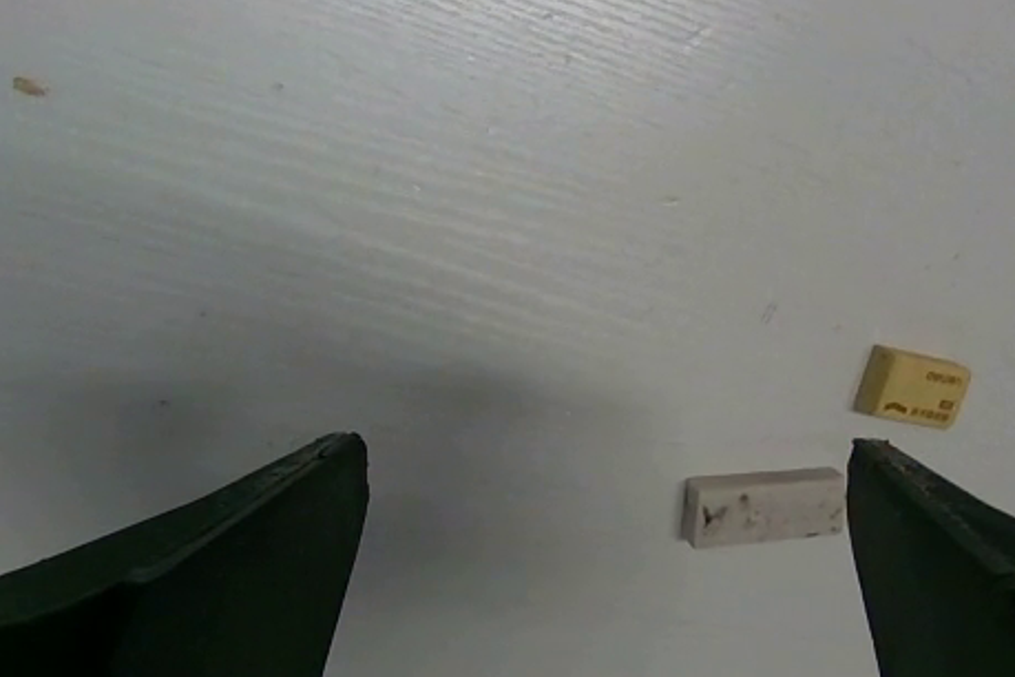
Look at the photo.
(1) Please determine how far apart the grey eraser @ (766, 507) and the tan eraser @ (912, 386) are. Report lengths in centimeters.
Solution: 6.1 cm
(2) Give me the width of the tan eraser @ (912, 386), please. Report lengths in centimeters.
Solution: 2.2 cm
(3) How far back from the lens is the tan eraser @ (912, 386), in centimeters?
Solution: 28.1 cm
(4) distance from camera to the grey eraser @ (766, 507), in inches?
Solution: 11.0 in
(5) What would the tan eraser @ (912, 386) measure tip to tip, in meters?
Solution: 0.035 m
